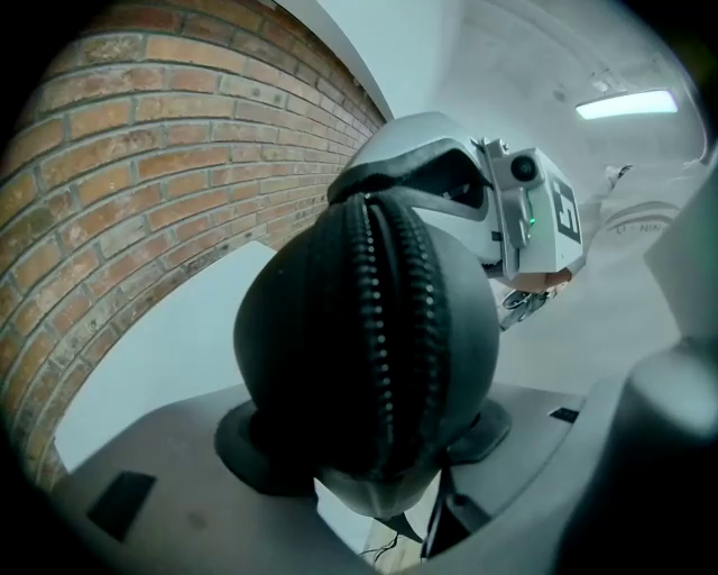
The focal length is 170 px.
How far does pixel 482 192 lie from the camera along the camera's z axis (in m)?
0.09

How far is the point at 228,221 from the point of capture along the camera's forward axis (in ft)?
1.43

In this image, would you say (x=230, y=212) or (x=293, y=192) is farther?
(x=293, y=192)

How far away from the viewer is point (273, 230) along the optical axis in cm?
69.0

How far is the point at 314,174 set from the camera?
2.453ft

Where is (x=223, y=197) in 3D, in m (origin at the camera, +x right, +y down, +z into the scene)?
(-0.399, -0.259, 0.375)

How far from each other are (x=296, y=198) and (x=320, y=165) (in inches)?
8.68

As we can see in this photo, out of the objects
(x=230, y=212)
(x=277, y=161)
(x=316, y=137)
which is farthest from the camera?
(x=316, y=137)

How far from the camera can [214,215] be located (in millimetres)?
377

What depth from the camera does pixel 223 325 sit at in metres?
0.31

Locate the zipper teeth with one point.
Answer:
(376, 327)

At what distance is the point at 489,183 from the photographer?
0.09 metres

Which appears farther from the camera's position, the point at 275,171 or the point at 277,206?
the point at 277,206

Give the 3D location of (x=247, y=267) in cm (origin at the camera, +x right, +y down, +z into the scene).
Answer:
(-33.6, -5.6, 44.0)

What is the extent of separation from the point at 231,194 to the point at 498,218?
61.5 centimetres

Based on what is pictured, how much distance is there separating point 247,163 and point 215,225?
8.15 inches

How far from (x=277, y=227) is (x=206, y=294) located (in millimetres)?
476

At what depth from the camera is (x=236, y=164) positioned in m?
0.35
